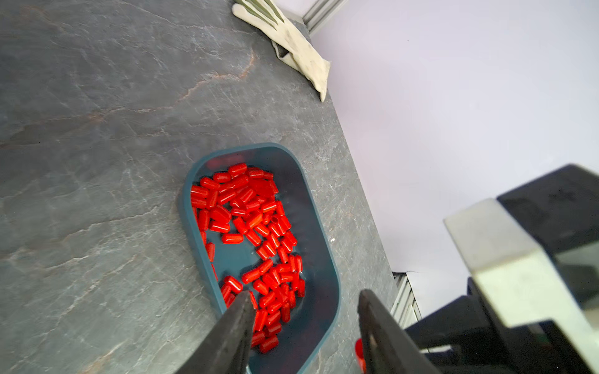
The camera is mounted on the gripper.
Query: Alignment to the dark blue tray at <302, 335>, two components please: lateral and vertical. Report lengths in meters.
Result: right: 0.001 meters; down: 0.204 meters
Query: find the forward offset of the dark blue tray at <302, 335> from the fingertips along the tool axis
Report lengths in meters.
Result: approximately 0.101 meters
